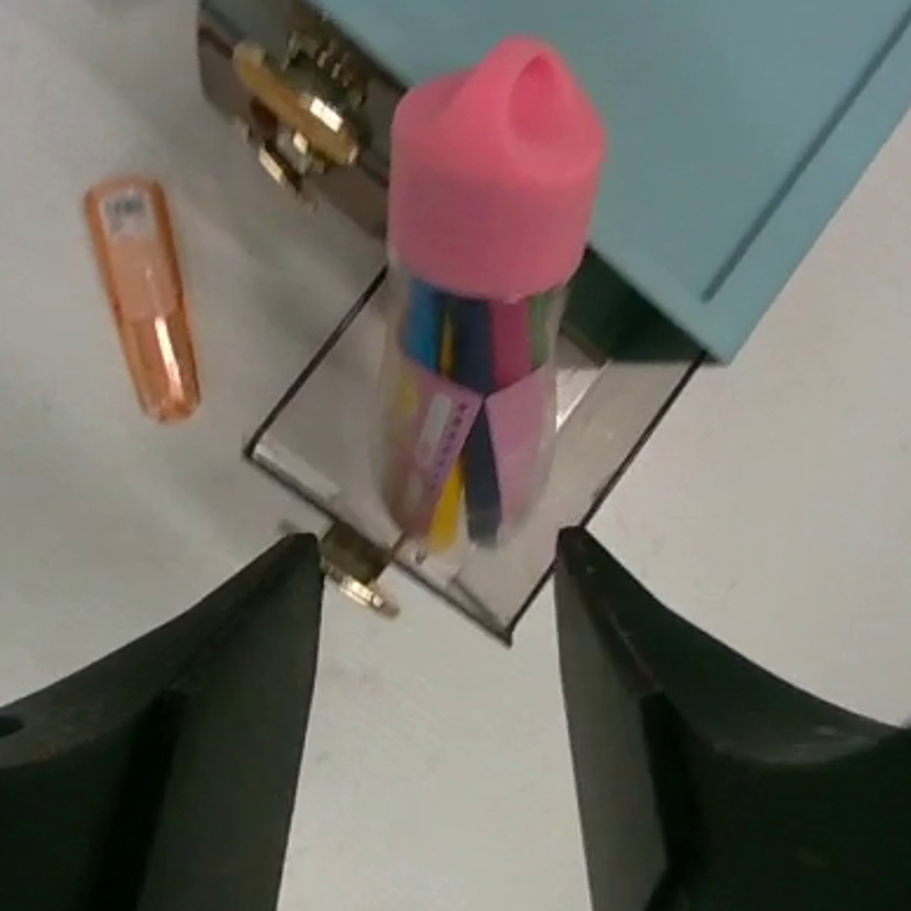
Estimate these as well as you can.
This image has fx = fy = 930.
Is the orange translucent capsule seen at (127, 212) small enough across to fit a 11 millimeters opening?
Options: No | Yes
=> No
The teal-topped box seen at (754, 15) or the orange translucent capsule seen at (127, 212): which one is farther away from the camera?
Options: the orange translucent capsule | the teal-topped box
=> the orange translucent capsule
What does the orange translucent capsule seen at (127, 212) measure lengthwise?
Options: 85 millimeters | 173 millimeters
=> 85 millimeters
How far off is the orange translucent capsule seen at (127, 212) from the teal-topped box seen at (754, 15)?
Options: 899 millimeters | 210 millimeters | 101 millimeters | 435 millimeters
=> 210 millimeters
